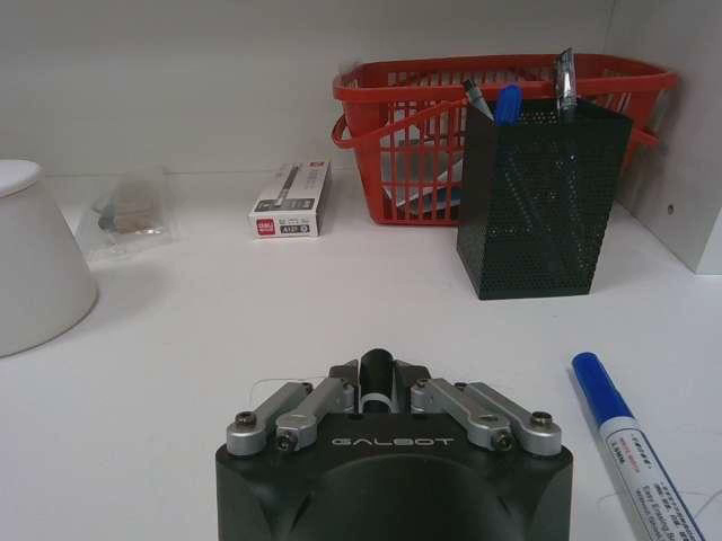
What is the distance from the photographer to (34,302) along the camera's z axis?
0.259 metres

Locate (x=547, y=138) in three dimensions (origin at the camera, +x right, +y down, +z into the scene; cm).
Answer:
(10.1, -7.1, 23.0)

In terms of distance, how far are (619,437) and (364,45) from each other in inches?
16.79

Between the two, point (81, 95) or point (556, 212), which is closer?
point (556, 212)

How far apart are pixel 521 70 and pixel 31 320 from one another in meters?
0.466

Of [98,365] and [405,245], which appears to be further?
[405,245]

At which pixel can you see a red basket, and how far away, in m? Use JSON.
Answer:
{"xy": [395, 147], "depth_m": 0.333}

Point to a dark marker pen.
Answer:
[377, 374]

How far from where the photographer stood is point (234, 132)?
51.9 cm

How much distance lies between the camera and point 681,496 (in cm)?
16.7

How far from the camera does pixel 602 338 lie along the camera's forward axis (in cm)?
24.5

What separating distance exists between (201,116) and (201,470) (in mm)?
437

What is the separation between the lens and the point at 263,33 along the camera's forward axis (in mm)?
462

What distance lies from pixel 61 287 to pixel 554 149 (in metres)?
0.300

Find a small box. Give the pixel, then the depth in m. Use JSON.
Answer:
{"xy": [291, 201], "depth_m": 0.388}

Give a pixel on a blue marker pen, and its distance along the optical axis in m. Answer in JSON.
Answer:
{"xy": [618, 431], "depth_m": 0.177}

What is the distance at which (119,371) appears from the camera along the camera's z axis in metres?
0.244

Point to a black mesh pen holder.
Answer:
(542, 198)

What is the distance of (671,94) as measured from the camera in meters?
0.324

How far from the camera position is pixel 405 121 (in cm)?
30.8

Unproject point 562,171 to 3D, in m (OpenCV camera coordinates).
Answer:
(0.113, -0.056, 0.240)
